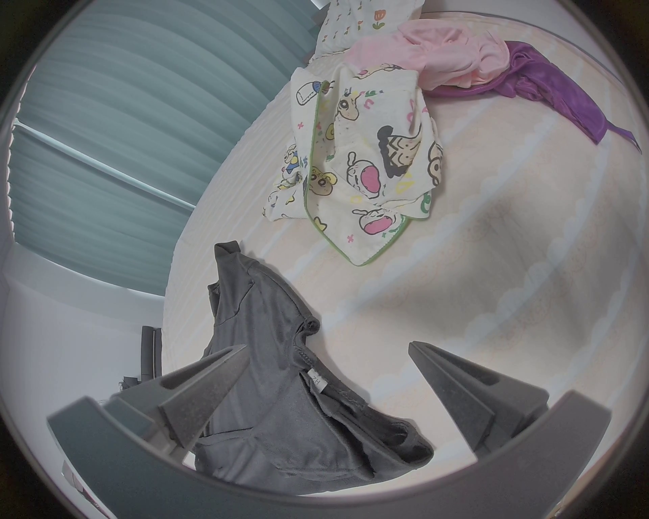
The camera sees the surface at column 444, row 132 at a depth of six inches.
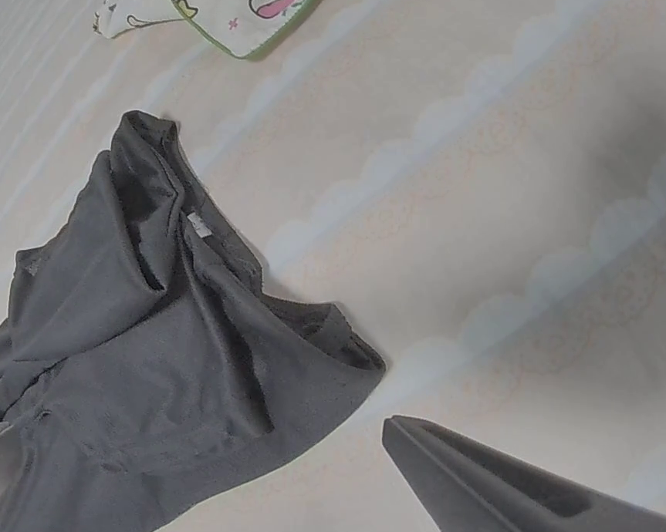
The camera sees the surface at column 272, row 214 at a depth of eight inches.
